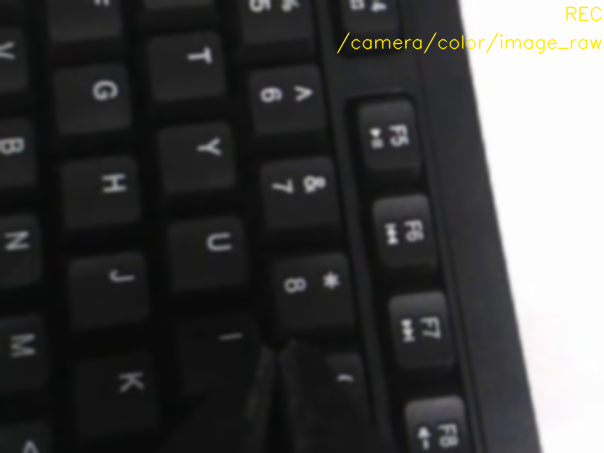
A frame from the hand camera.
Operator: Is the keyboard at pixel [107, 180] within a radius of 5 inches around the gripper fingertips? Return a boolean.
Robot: True
